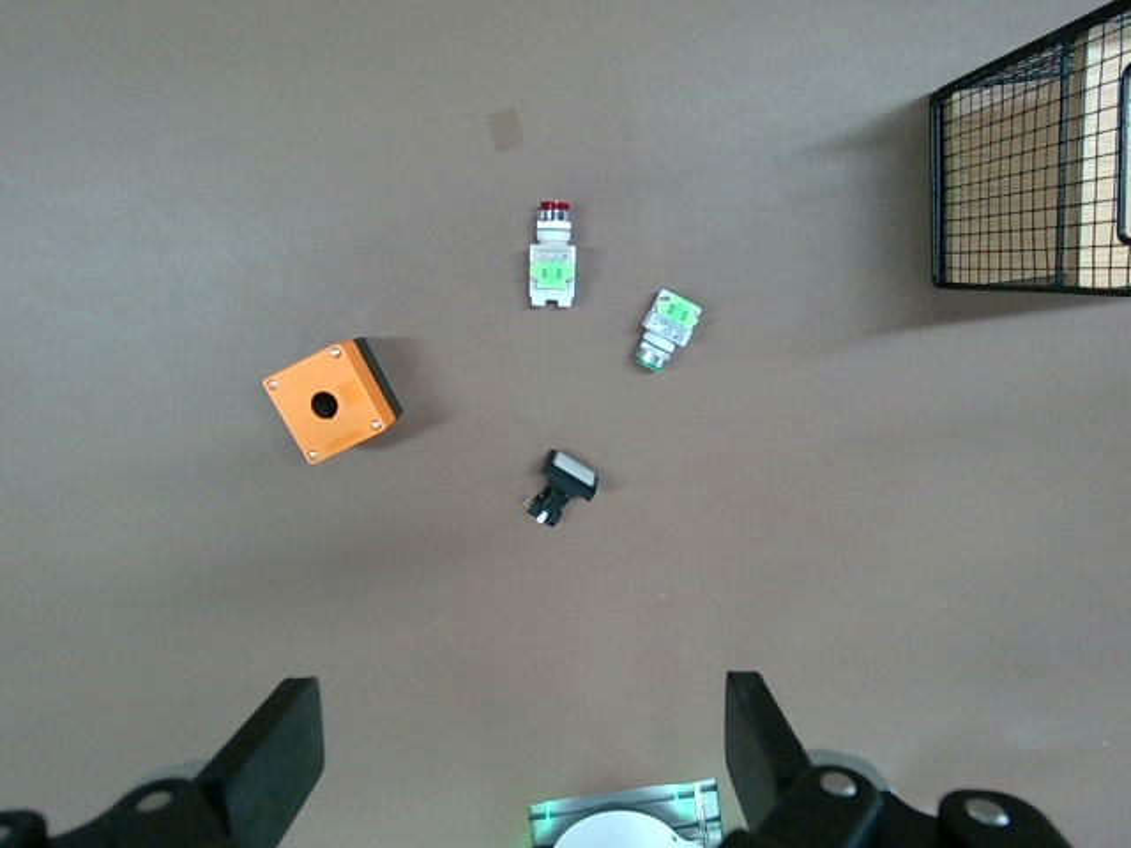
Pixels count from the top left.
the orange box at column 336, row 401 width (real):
3.5 inches
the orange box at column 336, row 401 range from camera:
21.4 inches
